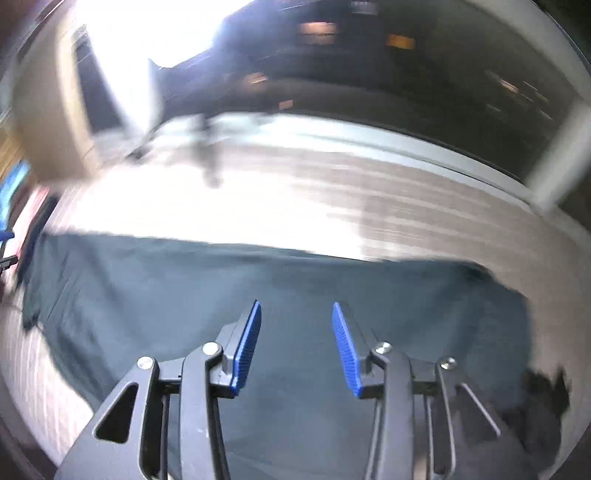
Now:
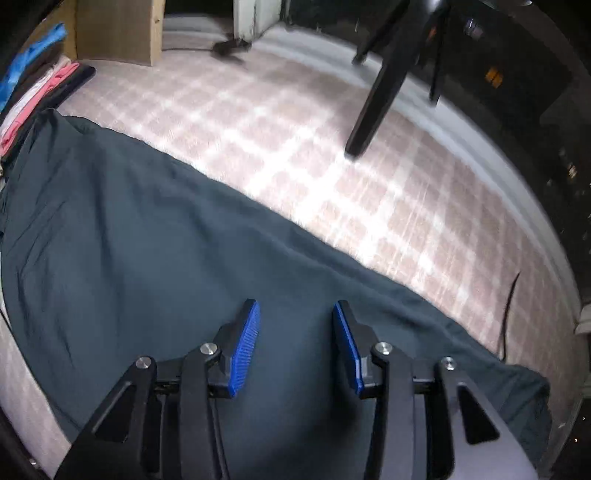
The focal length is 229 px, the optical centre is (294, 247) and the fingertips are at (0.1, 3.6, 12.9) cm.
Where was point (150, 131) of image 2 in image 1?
[126, 223]
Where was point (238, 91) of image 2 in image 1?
[174, 178]
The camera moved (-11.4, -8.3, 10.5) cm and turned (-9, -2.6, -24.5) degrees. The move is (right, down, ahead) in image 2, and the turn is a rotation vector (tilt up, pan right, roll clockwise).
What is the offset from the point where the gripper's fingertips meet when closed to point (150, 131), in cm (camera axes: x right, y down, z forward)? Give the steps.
In image 1: (126, 223)
Lens distortion: too large to triangulate
Estimated depth: about 16.7 cm
Right of the camera: about -13.9 cm
Down from the camera: about -11.1 cm
Offset = (right, down, depth) - fingertips = (-13.9, -11.1, 16.7) - (0.1, 3.6, 12.9) = (-14.0, -14.7, 3.8) cm
Would the fingertips close on that exact spot? no
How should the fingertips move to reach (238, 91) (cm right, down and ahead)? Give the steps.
In image 1: (174, 178)
Lens distortion: too large to triangulate
Estimated depth: about 19.3 cm
Right of the camera: about -5.9 cm
Down from the camera: about -16.4 cm
Offset = (right, down, depth) - fingertips = (-5.9, -16.4, 19.3) - (0.1, 3.6, 12.9) = (-6.0, -20.0, 6.4) cm
Would the fingertips close on that exact spot? no
